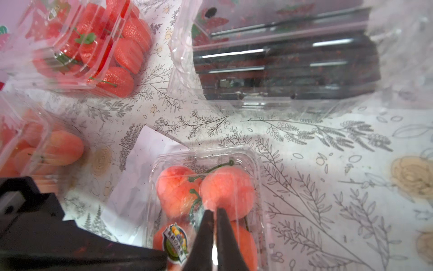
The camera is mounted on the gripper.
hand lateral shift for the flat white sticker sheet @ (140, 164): left 0.092 metres
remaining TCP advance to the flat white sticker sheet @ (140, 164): 0.088 metres
